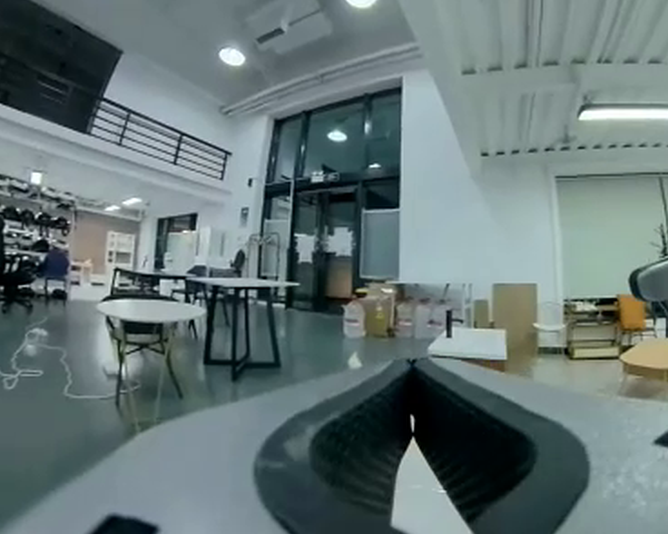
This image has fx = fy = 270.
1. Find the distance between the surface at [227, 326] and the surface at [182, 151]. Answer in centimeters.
~444.8 cm
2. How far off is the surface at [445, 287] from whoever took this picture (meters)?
~3.548 m
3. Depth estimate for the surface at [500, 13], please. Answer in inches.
~44.7 in
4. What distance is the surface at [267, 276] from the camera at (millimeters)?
~6479 mm
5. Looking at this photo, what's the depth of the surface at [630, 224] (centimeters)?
~245.8 cm
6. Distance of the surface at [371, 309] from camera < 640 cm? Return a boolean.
true
